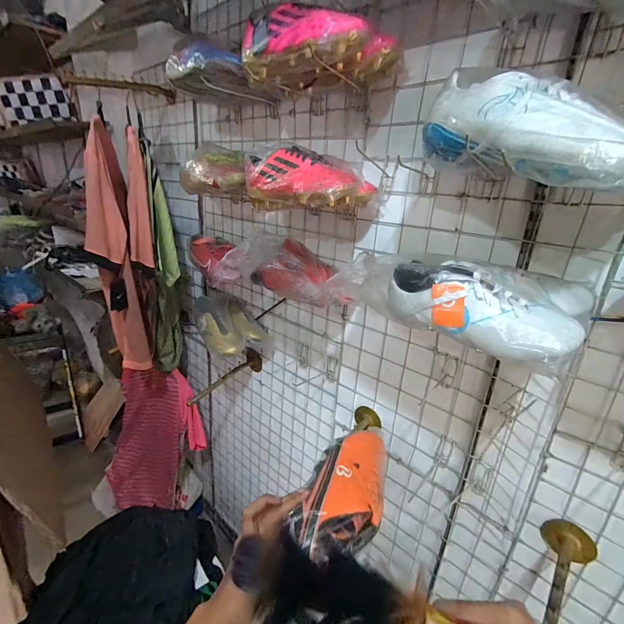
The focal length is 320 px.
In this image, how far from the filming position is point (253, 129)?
0.850m

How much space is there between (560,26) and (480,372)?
0.516m

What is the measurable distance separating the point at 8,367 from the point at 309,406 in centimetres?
85.8

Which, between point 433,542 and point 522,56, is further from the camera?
point 433,542

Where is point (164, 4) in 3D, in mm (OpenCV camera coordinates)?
(-392, -818, 864)

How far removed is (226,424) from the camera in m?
1.274

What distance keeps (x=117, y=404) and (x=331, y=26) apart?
2.134m

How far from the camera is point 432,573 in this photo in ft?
2.522

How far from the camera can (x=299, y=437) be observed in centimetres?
101.8

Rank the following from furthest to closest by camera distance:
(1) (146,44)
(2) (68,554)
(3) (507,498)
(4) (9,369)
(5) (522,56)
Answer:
(1) (146,44), (4) (9,369), (2) (68,554), (3) (507,498), (5) (522,56)

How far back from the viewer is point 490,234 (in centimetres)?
54.0

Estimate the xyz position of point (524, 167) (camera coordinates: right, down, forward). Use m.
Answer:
(0.223, -0.151, 0.341)

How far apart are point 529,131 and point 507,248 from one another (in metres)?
0.238

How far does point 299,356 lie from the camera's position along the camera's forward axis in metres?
0.929

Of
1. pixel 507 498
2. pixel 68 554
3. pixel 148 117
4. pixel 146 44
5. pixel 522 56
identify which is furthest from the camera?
pixel 148 117

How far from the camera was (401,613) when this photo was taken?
32.8 cm

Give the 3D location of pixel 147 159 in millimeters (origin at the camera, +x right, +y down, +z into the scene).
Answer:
(-448, -415, 885)

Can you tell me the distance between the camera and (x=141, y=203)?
889mm

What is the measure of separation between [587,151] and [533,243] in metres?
0.245

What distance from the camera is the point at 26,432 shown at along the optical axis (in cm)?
105.1

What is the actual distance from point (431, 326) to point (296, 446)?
2.420ft

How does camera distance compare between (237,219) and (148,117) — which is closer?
(237,219)

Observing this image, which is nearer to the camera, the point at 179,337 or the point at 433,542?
the point at 433,542
